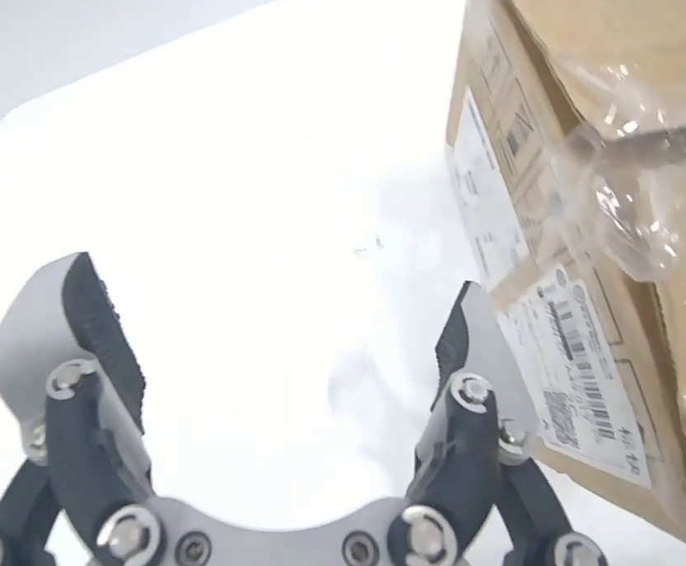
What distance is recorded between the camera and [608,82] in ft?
0.461

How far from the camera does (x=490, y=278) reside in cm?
27.9

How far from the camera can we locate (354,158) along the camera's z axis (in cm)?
34.0

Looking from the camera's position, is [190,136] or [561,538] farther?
[190,136]

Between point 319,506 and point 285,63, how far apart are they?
0.383 m

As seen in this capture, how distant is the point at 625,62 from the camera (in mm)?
141

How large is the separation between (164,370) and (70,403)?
27.2cm

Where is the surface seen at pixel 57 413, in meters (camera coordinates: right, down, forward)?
(-0.055, 0.026, 0.069)

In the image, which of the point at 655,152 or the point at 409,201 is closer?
the point at 655,152

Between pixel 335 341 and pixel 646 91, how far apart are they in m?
0.229

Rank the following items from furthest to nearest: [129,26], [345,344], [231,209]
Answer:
[129,26] > [231,209] > [345,344]

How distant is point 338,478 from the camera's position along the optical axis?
0.287 meters

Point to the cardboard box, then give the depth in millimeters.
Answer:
[675, 82], 138 millimeters

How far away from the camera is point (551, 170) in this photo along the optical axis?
0.531ft

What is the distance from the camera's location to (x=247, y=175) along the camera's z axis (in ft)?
1.146

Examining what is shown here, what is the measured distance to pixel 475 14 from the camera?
19.0cm

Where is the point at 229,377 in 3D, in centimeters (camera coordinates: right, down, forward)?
(-9.1, 7.7, 31.2)
